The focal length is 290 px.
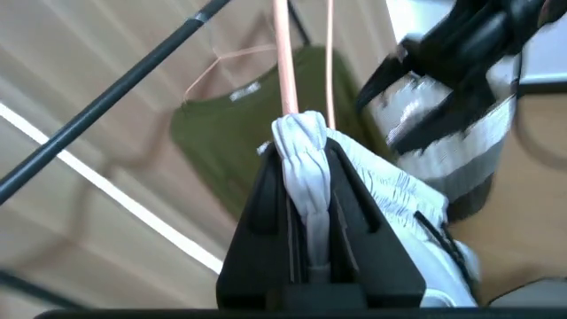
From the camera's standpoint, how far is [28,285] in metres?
0.47

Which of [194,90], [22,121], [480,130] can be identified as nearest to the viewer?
[22,121]

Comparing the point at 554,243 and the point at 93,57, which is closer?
the point at 93,57

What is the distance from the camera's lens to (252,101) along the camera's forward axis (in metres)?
0.50

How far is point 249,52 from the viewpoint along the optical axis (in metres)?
0.73

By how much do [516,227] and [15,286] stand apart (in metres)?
1.35

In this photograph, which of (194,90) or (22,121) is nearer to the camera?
(22,121)

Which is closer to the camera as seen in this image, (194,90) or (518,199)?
(194,90)

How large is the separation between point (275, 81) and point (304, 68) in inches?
2.40

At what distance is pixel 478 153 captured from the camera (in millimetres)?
890

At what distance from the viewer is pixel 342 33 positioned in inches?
38.75

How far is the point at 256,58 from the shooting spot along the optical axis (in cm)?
75.0

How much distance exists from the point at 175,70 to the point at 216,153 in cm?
20.9

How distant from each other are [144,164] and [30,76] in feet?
0.73

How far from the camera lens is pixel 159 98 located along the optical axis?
570 millimetres

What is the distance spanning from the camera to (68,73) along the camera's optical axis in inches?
18.28

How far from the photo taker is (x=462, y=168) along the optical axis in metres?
0.93

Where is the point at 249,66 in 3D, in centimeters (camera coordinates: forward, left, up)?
(74.0, 8.2, 24.0)

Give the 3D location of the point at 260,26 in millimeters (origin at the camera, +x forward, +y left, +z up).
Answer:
(739, 55, 345)

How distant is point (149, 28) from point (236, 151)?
0.935 feet

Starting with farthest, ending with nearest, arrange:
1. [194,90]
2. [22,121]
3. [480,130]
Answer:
[480,130] > [194,90] > [22,121]

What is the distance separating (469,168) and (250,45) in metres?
0.79

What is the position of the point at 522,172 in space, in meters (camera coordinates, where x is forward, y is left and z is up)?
(1.092, -0.926, -0.048)
